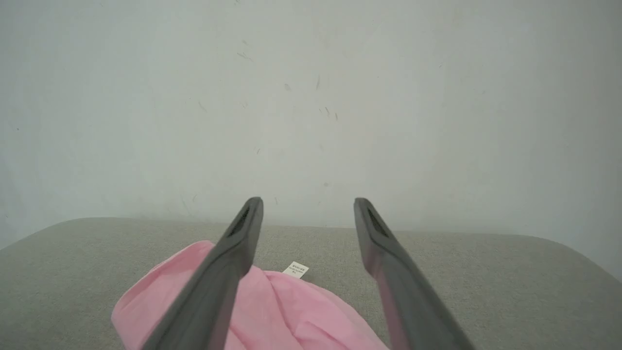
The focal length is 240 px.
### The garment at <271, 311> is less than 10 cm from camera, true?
no

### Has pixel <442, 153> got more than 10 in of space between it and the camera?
yes

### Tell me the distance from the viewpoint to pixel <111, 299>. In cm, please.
It's about 29 cm away.

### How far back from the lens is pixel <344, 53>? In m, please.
Around 0.45 m.

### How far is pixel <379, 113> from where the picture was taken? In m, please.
Its depth is about 0.48 m.

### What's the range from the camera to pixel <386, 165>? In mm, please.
517 mm.

